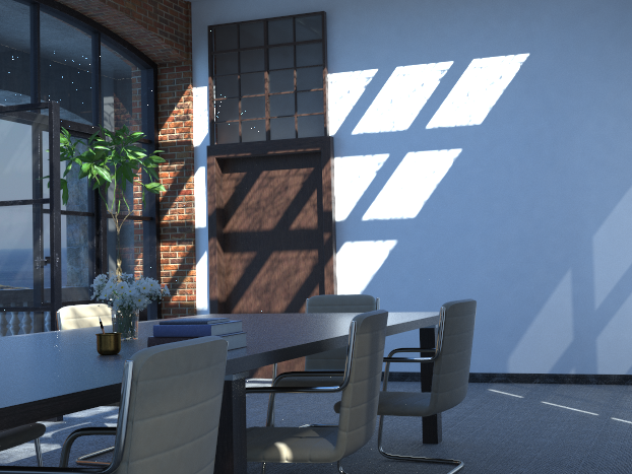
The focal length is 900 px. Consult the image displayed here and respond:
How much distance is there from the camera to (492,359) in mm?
8354

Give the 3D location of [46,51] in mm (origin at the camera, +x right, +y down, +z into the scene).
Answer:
(-2425, -1681, 8346)

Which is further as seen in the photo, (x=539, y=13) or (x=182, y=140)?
(x=182, y=140)

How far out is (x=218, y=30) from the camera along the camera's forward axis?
9557mm

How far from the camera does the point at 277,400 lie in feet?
25.4

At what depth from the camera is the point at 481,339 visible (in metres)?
8.40

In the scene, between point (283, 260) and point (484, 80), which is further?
point (283, 260)

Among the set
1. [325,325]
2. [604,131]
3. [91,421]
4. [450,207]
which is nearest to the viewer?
[325,325]

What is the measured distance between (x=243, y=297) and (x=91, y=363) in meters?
6.45

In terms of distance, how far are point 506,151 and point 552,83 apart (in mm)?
754

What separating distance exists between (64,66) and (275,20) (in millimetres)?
2146

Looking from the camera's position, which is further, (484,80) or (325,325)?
(484,80)

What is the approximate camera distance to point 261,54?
30.7ft

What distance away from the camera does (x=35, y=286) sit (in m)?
7.19

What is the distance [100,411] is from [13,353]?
4.09 metres

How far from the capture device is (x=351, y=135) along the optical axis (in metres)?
8.98

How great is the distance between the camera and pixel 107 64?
916 centimetres

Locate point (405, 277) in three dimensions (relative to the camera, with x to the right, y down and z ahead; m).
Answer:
(0.88, 0.40, 8.71)

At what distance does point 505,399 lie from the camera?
7.29 m

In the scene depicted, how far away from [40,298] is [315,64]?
11.9 ft

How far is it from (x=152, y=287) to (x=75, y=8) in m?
5.29

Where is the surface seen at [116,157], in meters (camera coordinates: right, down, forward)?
(-1.84, -0.74, 8.54)

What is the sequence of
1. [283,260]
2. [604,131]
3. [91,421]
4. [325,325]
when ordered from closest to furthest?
1. [325,325]
2. [91,421]
3. [604,131]
4. [283,260]
